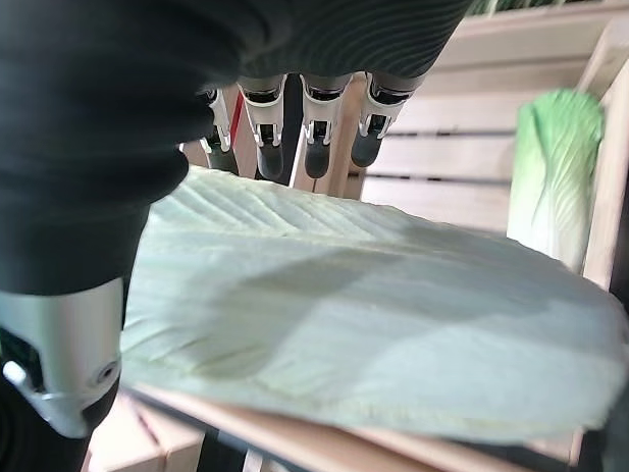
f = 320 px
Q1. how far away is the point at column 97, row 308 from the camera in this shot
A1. Approximately 6.0 cm

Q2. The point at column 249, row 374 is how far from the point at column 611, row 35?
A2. Approximately 52.2 cm

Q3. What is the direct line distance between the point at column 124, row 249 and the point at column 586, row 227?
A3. Approximately 49.7 cm

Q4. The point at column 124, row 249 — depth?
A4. Approximately 6.0 cm

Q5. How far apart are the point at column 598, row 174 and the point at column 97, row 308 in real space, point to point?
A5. Approximately 52.4 cm

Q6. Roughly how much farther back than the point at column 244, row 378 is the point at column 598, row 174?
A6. Approximately 29.3 cm

